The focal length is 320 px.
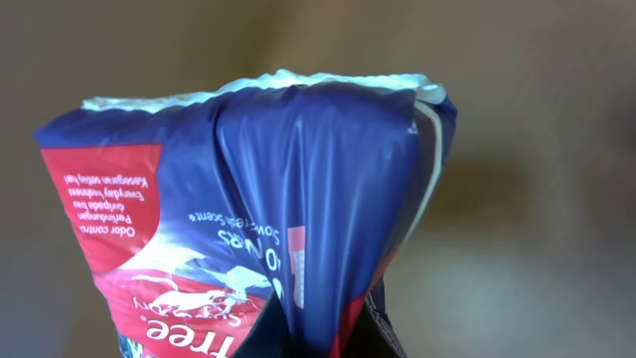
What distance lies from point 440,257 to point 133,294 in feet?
0.780

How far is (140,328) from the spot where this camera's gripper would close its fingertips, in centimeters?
6.0

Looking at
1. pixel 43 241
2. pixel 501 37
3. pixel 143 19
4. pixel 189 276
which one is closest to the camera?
pixel 189 276

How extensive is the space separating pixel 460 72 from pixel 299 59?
168 mm

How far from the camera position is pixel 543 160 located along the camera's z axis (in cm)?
23.6

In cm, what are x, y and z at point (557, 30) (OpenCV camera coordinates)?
(17.8, -10.8, 23.4)

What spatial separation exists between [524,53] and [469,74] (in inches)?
1.56

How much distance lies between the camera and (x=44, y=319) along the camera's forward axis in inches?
13.14

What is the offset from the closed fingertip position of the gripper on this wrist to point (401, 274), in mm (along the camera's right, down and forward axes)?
(78, 52, 193)

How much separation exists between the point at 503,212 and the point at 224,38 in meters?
0.303

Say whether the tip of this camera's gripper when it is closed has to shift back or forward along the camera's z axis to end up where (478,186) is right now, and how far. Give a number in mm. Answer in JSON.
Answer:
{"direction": "forward", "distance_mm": 164}

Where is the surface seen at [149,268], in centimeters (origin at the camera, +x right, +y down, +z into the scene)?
(-5.1, 2.8, 9.8)

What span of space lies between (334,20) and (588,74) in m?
0.223

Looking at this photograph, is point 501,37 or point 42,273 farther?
point 42,273

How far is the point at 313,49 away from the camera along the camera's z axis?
0.345 metres

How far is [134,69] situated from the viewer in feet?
0.933

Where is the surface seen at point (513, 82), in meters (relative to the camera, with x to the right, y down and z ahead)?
(0.154, -0.074, 0.248)

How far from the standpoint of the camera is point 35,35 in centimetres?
25.4

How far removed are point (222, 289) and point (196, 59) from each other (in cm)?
28.2

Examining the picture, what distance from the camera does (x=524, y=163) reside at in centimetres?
24.3

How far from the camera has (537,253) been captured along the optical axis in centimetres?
23.6

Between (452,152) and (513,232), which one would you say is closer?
(513,232)

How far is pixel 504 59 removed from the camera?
252mm

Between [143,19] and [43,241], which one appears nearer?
[143,19]

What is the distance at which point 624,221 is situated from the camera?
0.697 feet

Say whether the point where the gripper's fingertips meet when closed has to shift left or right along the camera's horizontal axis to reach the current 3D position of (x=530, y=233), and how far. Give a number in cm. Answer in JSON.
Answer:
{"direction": "right", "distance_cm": 16.1}

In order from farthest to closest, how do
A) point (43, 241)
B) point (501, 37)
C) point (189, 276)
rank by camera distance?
point (43, 241), point (501, 37), point (189, 276)
